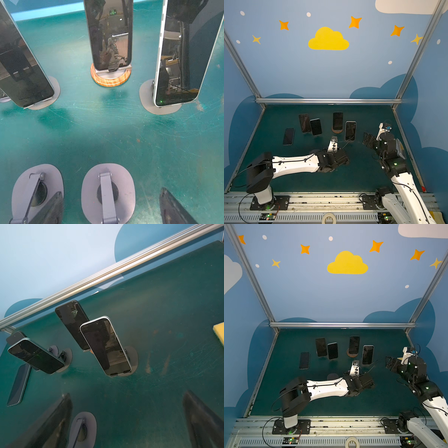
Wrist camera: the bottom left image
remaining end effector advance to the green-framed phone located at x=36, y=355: 23.7 centimetres.
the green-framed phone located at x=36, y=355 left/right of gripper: Left.
